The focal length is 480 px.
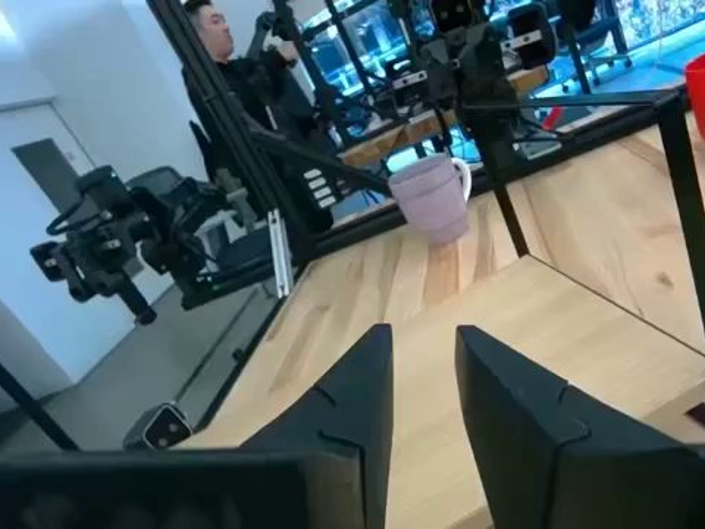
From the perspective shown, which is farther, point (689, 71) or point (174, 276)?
point (174, 276)

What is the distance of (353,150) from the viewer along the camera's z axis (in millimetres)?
1783

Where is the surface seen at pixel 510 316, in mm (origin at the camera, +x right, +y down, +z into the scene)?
(112, 37, 331)

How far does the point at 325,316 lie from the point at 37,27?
14.222 feet

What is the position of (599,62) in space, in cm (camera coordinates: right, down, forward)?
(222.2, -181.5, 409.5)

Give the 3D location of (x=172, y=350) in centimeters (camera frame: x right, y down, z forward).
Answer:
(-118.1, 56.9, 326.5)

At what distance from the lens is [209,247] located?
0.94 metres

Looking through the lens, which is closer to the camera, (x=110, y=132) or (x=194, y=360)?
(x=194, y=360)

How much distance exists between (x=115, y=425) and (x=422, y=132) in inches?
89.96

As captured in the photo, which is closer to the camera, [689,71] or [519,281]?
[519,281]

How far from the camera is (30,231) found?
349.6 cm

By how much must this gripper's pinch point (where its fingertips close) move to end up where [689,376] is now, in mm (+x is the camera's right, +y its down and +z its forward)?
(143, 36, 108)

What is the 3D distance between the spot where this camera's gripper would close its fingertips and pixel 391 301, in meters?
0.45

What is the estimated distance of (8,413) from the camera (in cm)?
301.1

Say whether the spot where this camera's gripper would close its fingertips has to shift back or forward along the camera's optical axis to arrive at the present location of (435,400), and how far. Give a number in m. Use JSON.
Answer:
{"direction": "forward", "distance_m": 0.187}

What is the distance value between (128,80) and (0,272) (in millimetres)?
1653

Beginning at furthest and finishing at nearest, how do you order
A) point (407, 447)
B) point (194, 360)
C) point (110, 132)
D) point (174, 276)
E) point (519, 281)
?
point (110, 132)
point (194, 360)
point (174, 276)
point (519, 281)
point (407, 447)

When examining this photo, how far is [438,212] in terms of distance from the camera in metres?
0.60

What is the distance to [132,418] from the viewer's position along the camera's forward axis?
2664 millimetres

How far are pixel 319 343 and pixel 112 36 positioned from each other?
4006 millimetres

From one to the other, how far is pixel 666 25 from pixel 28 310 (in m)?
5.38

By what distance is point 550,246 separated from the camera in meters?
0.49

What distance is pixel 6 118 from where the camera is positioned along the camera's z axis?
364.3cm

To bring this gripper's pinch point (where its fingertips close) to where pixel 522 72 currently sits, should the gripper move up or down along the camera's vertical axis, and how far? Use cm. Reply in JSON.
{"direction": "up", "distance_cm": 23.1}

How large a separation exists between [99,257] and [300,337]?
17.33 inches

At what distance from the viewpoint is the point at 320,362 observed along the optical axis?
20.04 inches

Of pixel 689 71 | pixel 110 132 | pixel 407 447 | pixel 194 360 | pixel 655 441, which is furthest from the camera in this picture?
pixel 110 132
